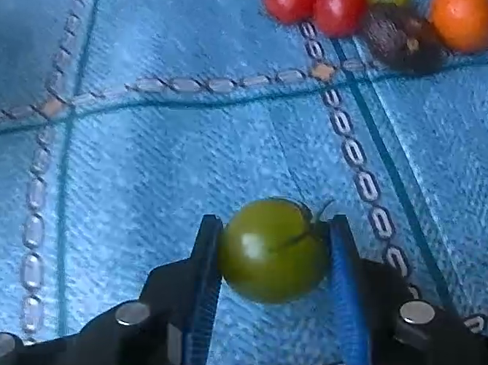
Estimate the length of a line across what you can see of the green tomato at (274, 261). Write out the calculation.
Physical size ≈ 2.7 cm
Edge pixels: (247, 204), (293, 299)
Apparent size = √((293 - 247)² + (299 - 204)²) = 106 px
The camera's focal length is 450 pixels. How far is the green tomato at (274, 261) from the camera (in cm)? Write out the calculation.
Distance from the camera = focal length · physical size / apparent size = 450 · 2.7 / 106 = 11.5 cm
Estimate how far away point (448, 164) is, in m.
0.17
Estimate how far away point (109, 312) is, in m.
0.07
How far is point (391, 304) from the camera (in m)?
0.08
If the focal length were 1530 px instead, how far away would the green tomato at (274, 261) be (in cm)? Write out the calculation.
Distance from the camera = focal length · physical size / apparent size = 1530 · 2.7 / 106 = 39.0 cm
